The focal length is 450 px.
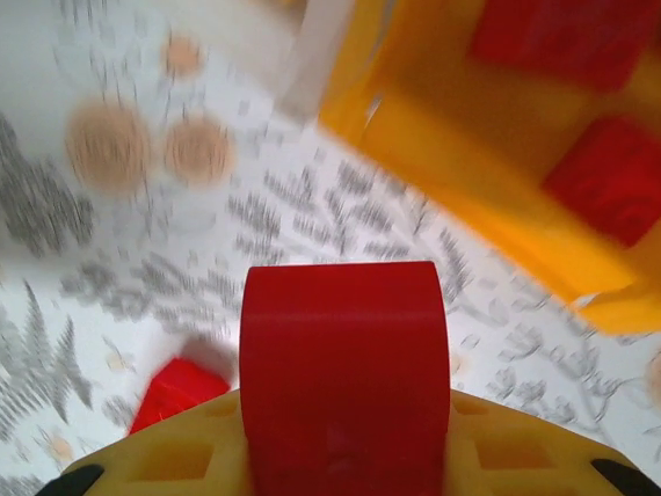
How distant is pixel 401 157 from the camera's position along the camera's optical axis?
138 mm

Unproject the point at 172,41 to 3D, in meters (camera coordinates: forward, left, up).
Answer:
(0.179, 0.063, 0.082)

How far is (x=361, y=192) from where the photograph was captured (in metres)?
0.180

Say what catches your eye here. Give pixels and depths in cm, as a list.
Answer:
- orange-yellow bin (476, 169): 12.8 cm
- white bin (319, 30): 11.0 cm
- red lego (342, 366): 7.1 cm

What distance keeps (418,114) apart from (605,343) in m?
0.125

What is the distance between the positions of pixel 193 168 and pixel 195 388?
0.095 metres

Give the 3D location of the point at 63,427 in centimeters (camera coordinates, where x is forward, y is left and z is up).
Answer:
(24.3, 14.2, -9.5)

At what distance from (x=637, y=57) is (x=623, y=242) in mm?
58

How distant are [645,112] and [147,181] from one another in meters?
0.193

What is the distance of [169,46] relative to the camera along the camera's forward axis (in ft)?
0.589

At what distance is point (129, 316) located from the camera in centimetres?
21.7

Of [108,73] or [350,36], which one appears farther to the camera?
[108,73]

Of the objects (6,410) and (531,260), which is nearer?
(531,260)

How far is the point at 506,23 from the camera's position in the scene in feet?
0.468

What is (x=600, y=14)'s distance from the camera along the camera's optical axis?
0.431 feet

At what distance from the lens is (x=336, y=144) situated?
17.7cm

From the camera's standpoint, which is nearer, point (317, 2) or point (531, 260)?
point (317, 2)

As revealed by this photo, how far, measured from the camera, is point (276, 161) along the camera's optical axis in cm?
18.4
